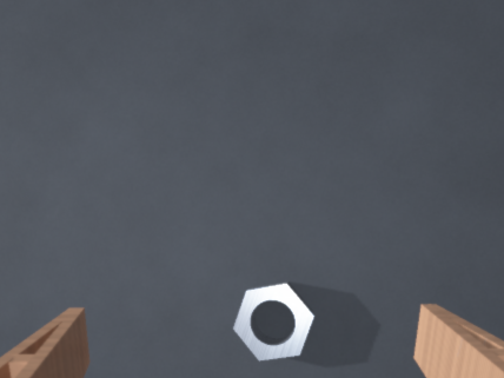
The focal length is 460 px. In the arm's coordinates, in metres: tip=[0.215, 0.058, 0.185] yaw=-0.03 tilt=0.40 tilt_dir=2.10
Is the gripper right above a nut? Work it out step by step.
Nut: at (264, 342)
Going straight down, the gripper lands at: (280, 298)
Gap right in the image ≈ -0.006 m
Gap up in the image ≈ -0.019 m
Image right, in the arm's axes = (cos(yaw), sin(yaw)) = (cos(-0.03), sin(-0.03)) = (1.000, -0.030)
Image up, in the arm's axes = (-sin(yaw), cos(yaw)) = (0.030, 1.000)
Move = gap right × image right + gap up × image up = -0.006 × (1.000, -0.030) + (-0.019) × (0.030, 1.000) = (-0.007, -0.019) m
Target = tip + move = (0.215, 0.058) + (-0.007, -0.019) = (0.208, 0.039) m
Length of the move = √((-0.007)² + (-0.019)²) = 0.02025 m
Lined up (within 0.02 m)? 0.02025 ≥ 0.02, so no
